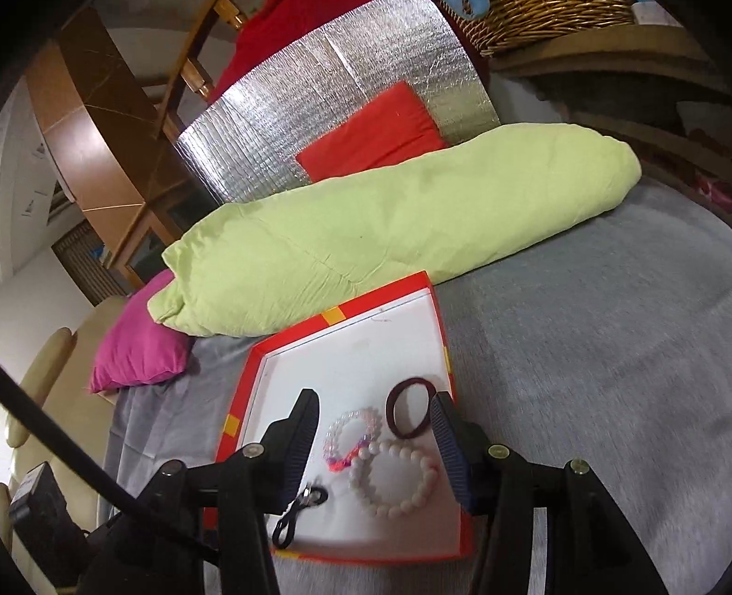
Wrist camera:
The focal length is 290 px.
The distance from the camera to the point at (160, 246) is 0.826 metres.
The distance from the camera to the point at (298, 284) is 0.370 metres.
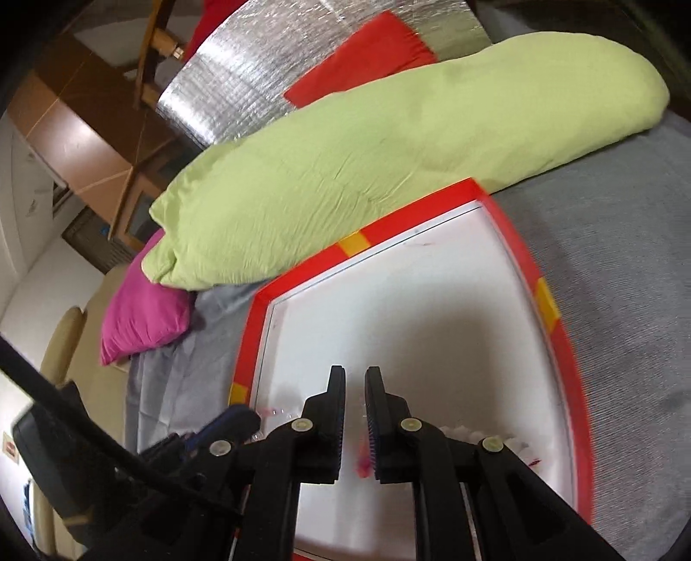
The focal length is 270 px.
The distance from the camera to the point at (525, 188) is 0.179 metres.
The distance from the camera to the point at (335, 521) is 0.132 metres.
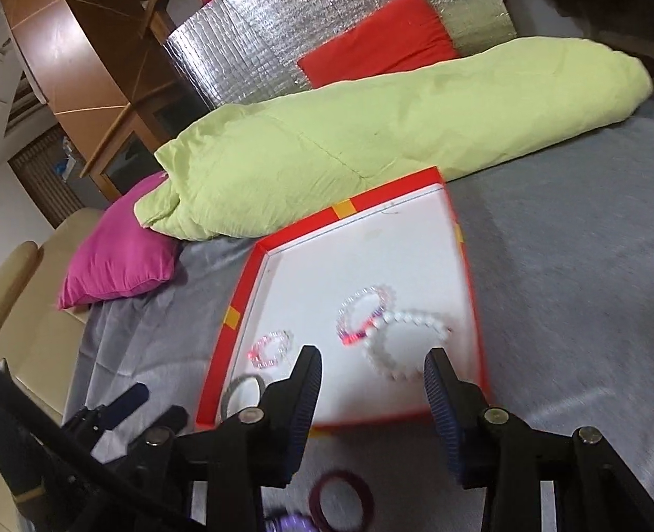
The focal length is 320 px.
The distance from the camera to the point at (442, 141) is 0.334 metres.
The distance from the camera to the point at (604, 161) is 0.234 metres.
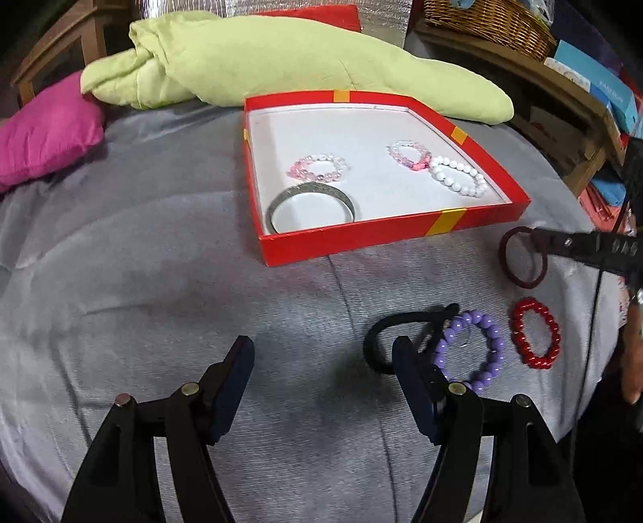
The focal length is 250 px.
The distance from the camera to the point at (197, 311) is 0.139 metres.
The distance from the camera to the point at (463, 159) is 0.252 metres.
